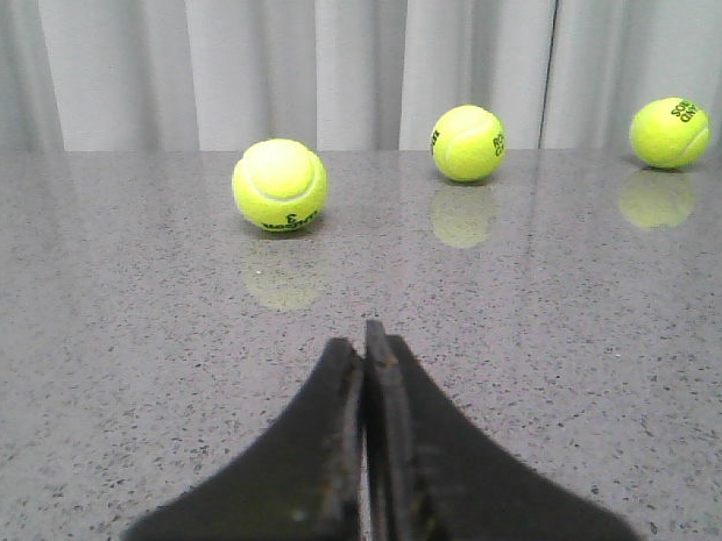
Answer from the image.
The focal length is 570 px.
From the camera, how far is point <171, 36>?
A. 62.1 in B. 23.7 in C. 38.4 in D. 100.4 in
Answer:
B
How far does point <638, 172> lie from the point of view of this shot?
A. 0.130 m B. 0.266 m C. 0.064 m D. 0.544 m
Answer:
D
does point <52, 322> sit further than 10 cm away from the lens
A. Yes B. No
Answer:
A
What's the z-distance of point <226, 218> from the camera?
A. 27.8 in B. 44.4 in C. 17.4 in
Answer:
C
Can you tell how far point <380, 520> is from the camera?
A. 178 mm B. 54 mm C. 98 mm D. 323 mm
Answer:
C
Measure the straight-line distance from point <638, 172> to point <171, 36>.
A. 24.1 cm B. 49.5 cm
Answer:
B
